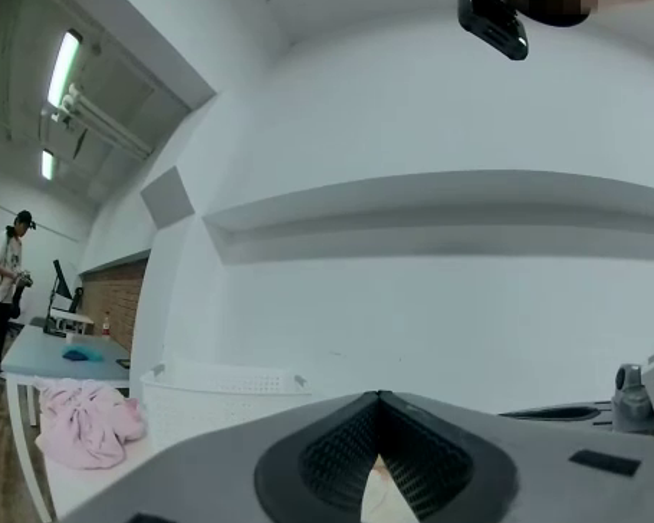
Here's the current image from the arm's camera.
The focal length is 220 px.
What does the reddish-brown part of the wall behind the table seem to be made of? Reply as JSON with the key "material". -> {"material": "brick"}
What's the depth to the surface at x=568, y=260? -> 35.5 cm
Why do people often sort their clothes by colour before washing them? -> They do it so that dye from dark clothes doesn't stain the lighter ones.
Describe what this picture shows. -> A wide, curved view from a gripper shows a white-walled room with a basket and a crumpled cloth on a table, and a person in a cap standing at the far left.
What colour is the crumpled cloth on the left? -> Light pink
